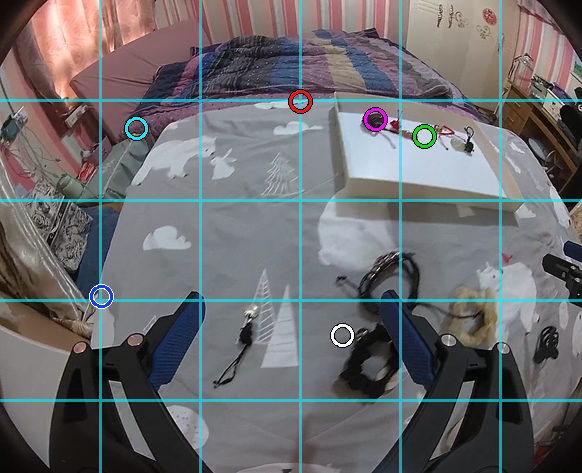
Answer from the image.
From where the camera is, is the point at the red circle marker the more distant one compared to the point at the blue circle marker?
yes
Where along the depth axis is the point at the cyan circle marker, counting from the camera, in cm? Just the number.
96.0
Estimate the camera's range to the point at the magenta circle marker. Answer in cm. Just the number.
34.6
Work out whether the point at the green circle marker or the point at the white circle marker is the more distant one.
point at the green circle marker
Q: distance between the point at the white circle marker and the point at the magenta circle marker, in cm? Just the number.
35.3
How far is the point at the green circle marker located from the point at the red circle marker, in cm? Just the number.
25.3
